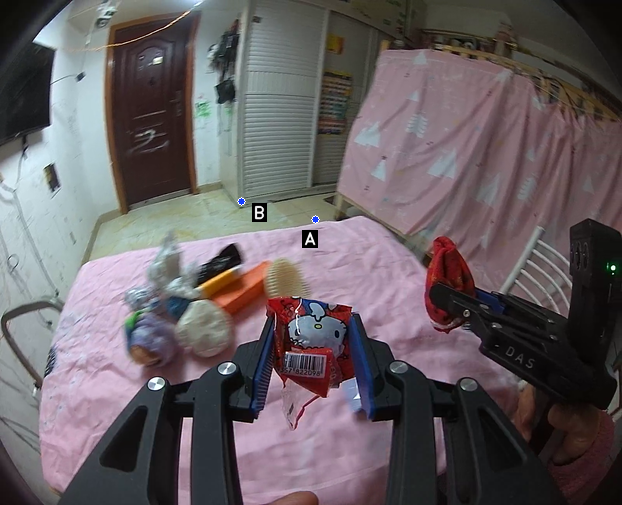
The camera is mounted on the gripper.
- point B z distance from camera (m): 2.033
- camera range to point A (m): 2.019
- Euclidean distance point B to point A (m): 0.682
